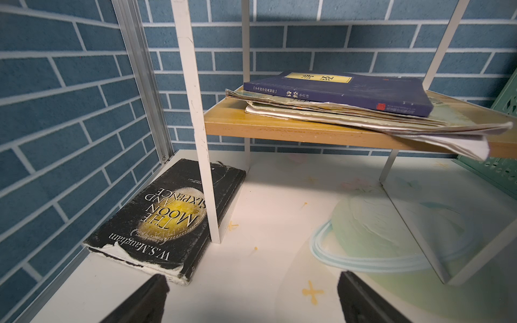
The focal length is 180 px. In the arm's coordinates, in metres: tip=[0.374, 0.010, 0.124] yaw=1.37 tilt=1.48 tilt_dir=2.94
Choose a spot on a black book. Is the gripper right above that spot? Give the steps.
Black book: at (155, 236)
Spot straight below the gripper: below the image
Offset right in the image: about -0.129 m
Offset up in the image: about 0.109 m
Image right, in the arm's axes = (cos(yaw), sin(yaw)) = (cos(1.37), sin(1.37)) = (0.199, 0.980)
Image up, in the arm's axes = (-sin(yaw), cos(yaw)) = (-0.980, 0.199)
Move = offset right * image right + offset up * image up = -0.129 * (0.199, 0.980) + 0.109 * (-0.980, 0.199) = (-0.132, -0.105) m
Target = tip + move = (0.374, 0.010) + (-0.132, -0.105) = (0.242, -0.095) m
Distance to move = sqrt((-0.132)^2 + (-0.105)^2) = 0.169 m
Lined up (within 0.02 m)? 0.169 >= 0.02, so no
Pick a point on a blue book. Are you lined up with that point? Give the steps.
Blue book: at (388, 94)
Spot straight below the gripper: below the image
Offset right in the image: about 0.124 m
Offset up in the image: about 0.122 m
Image right, in the arm's axes = (cos(yaw), sin(yaw)) = (cos(1.37), sin(1.37)) = (0.199, 0.980)
Image up, in the arm's axes = (-sin(yaw), cos(yaw)) = (-0.980, 0.199)
Move = offset right * image right + offset up * image up = 0.124 * (0.199, 0.980) + 0.122 * (-0.980, 0.199) = (-0.095, 0.146) m
Target = tip + move = (0.374, 0.010) + (-0.095, 0.146) = (0.279, 0.156) m
Distance to move = sqrt((-0.095)^2 + 0.146^2) = 0.174 m
Lined up (within 0.02 m)? 0.174 >= 0.02, so no
